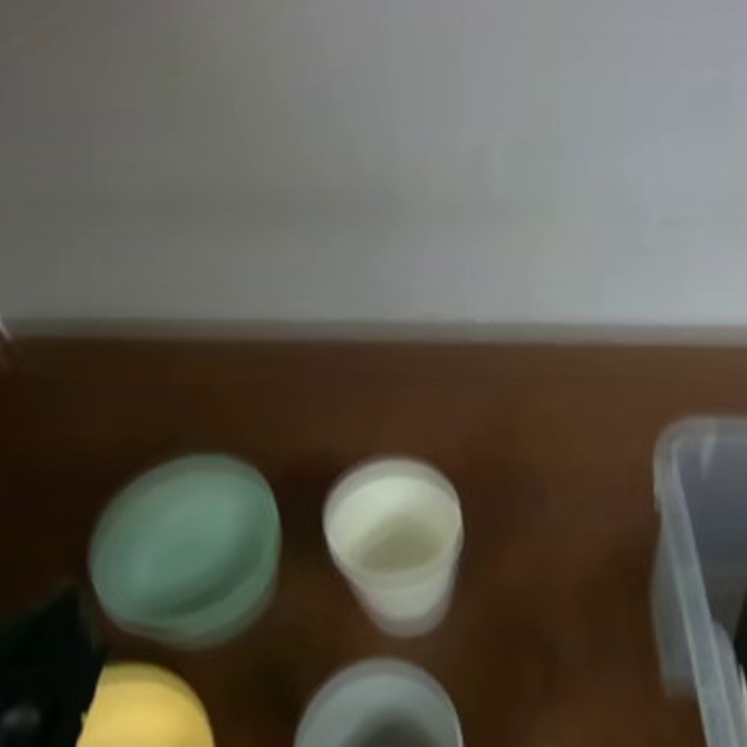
> How far do I shift left or right to line up with the yellow bowl located at 148,714? Roughly is fine.
16 cm to the left
> Which way is the green bowl located at 185,540 from the fingertips, left or right, and how far? Roughly is fine.
17 cm to the left
> How far up or down in the gripper frame must the TCP shift to be aligned with the yellow bowl located at 148,714? Roughly is fine.
27 cm down
> How far ahead, along the approach direction, is the green bowl located at 185,540 from the gripper fingers? Roughly is fine.
Around 31 cm
> How far does the camera sit from the yellow bowl located at 148,714? Roughly is fine.
Around 38 cm
